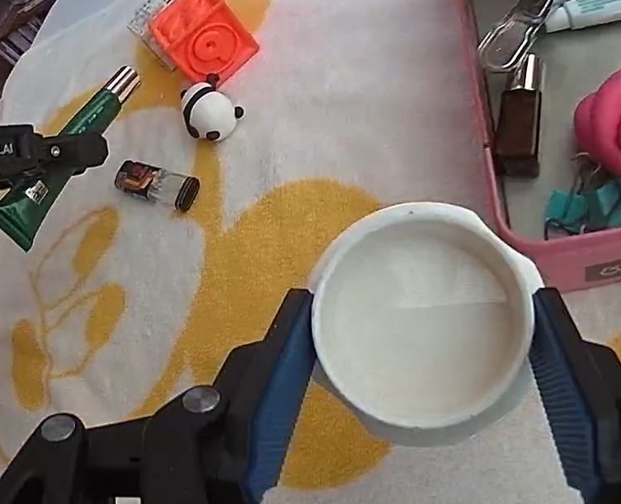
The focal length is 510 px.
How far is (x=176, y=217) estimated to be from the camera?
12.40 inches

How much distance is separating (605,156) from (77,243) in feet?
1.154

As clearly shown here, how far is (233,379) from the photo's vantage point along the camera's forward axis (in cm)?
9.0

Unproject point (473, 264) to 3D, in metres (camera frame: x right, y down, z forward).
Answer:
(0.037, 0.003, 0.111)

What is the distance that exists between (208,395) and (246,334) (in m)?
0.176

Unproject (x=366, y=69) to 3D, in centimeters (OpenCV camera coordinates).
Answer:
(3.1, -10.8, 28.4)

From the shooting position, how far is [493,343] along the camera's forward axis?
0.105m

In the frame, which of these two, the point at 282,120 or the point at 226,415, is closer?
the point at 226,415

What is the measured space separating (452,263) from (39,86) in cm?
56.9

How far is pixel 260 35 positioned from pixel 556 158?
0.773 feet

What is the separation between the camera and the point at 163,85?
380mm

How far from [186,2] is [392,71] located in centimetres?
16.6

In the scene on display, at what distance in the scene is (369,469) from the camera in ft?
0.673

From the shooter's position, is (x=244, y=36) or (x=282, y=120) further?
(x=244, y=36)

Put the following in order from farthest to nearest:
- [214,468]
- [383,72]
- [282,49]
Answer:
[282,49], [383,72], [214,468]

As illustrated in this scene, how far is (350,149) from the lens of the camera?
268 millimetres

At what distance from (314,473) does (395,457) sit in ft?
0.127

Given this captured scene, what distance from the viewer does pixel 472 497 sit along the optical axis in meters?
0.180

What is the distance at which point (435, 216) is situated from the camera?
4.40 inches

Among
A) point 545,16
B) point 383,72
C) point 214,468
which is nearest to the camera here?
point 214,468

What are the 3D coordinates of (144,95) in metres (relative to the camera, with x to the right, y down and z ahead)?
(-0.141, -0.122, 0.389)

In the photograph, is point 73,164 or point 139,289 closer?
point 73,164

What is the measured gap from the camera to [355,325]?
116 millimetres
